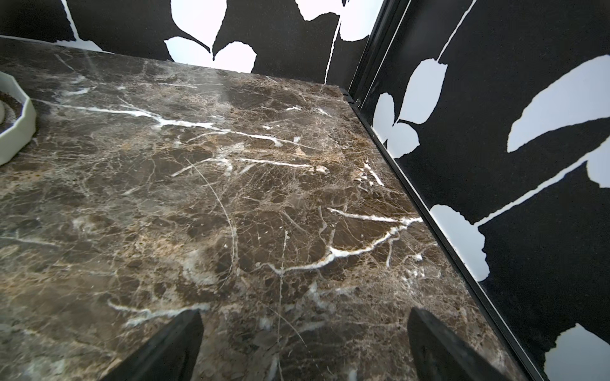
Operator: Depth to the spot at 289,237, please.
[A] 11.1 in [B] 5.3 in [C] 7.6 in [D] 16.1 in
Robot: C
Operator: Which one is closer to the lens, the spot at 499,30 or the spot at 436,42, in this image?
[A] the spot at 499,30 [B] the spot at 436,42
Robot: A
Operator: Next: depth of the spot at 103,103 minus depth of the spot at 211,252.
[A] 2.8 in [B] 1.7 in
Robot: A
Operator: whether the spot at 280,70 is farther from the viewer than the spot at 193,107
[A] Yes [B] No
Robot: A
Operator: The spot at 499,30 to the spot at 211,252, how far?
[A] 3.8 in [B] 15.0 in [C] 7.6 in [D] 1.9 in
Robot: B
